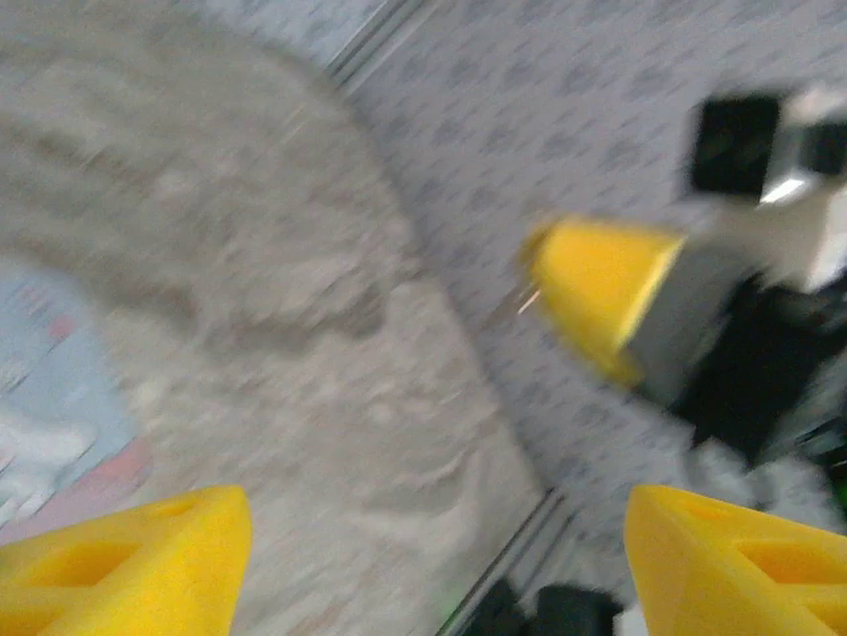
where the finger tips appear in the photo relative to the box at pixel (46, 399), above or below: below
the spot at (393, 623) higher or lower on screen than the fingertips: lower
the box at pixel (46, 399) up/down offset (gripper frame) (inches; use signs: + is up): -2.9
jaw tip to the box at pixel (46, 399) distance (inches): 9.9
